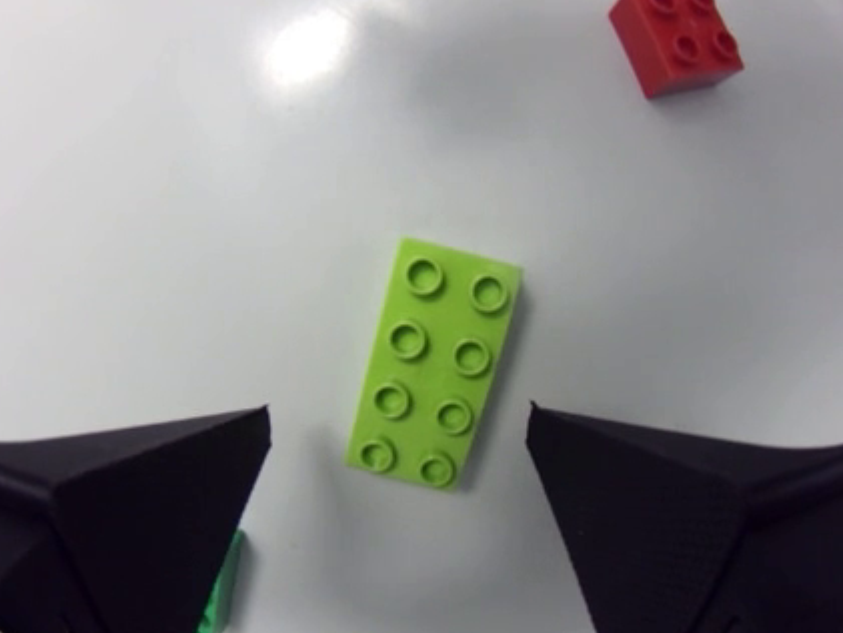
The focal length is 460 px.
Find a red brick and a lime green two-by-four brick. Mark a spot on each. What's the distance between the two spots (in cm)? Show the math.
Red brick: at (677, 37), depth ≈ 9.3 cm
Lime green two-by-four brick: at (435, 361), depth ≈ 11.8 cm
Difference across the image ≈ 11.3 cm
Depth difference = 11.8 − 9.3 = 2.5 cm
Distance = √(difference across the image² + depth difference²) = √(11.3² + 2.5²) = 11.6 cm
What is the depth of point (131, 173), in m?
0.135
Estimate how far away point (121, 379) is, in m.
0.143
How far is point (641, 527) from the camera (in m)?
0.063
